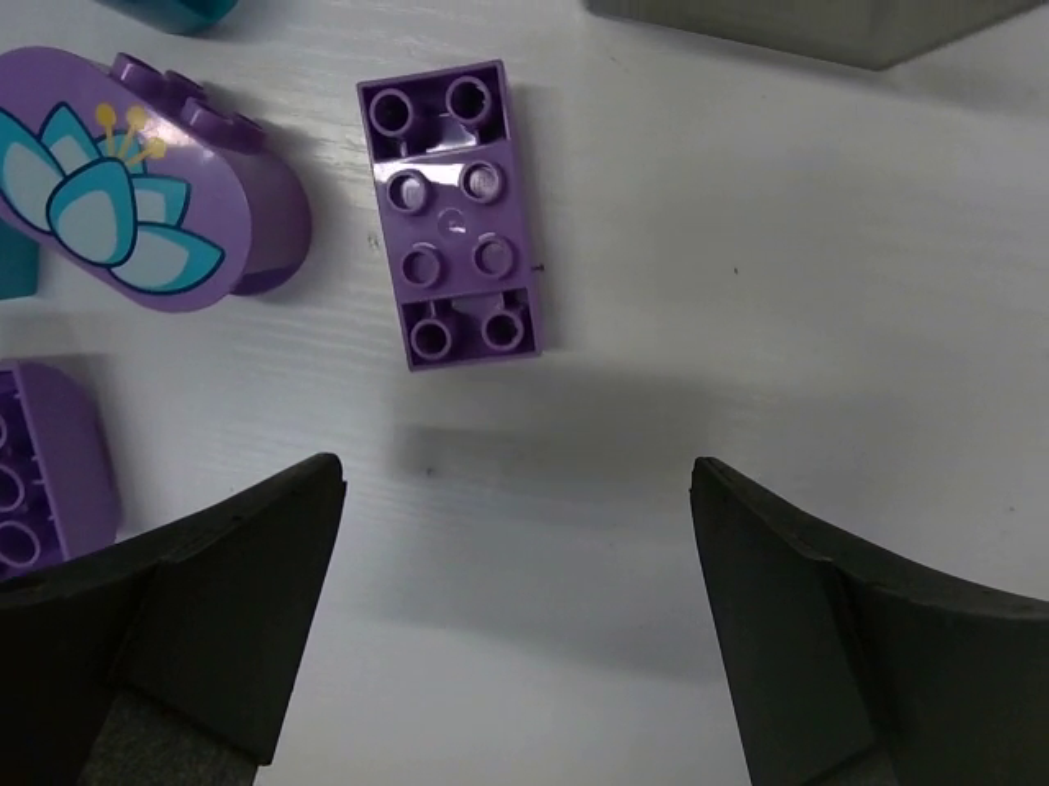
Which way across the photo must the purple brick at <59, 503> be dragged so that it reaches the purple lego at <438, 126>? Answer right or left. right
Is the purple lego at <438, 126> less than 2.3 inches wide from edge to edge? yes
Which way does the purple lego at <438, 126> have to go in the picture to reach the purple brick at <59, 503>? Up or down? down
